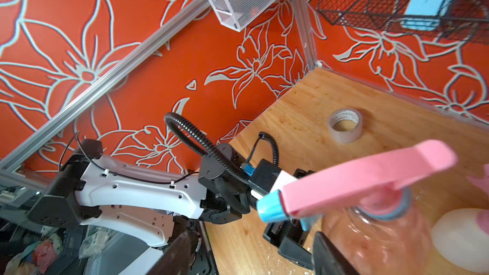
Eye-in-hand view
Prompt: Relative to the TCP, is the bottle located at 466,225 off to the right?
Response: Yes

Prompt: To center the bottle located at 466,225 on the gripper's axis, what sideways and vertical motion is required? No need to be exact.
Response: Move the gripper 12 in right and 5 in down.

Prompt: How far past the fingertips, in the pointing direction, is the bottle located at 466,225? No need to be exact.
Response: Estimated 5 in.

